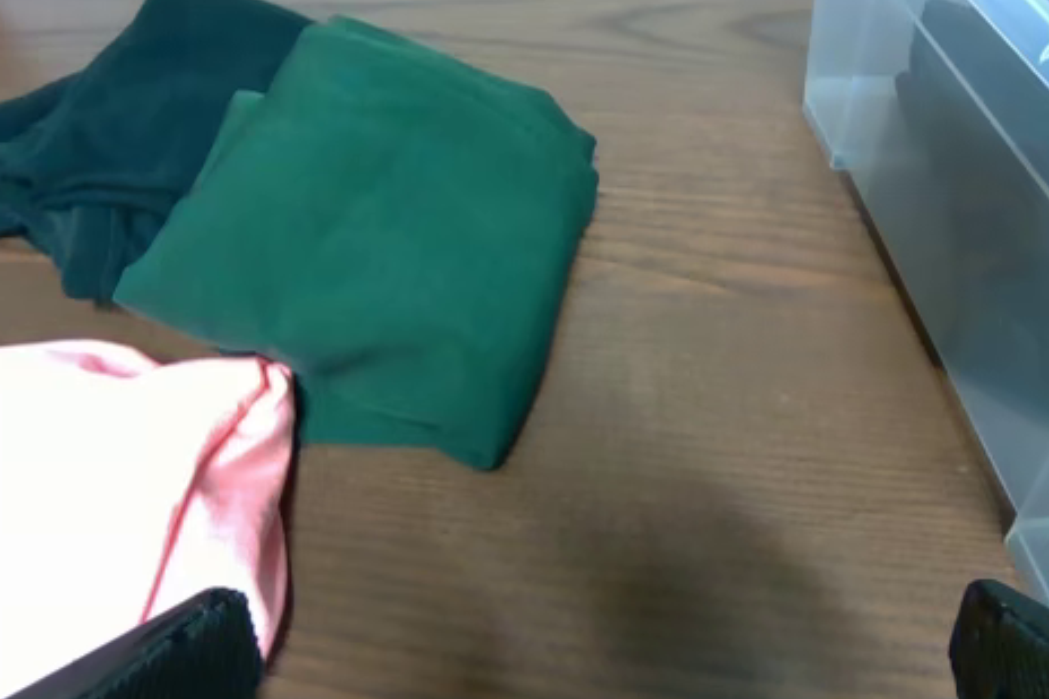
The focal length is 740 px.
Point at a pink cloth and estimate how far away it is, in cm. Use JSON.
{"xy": [71, 464], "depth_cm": 20.1}
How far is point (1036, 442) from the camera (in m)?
0.216
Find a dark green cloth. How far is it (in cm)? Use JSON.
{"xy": [362, 252], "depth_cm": 23.8}
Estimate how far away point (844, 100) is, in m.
0.342
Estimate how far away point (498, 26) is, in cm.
47.8
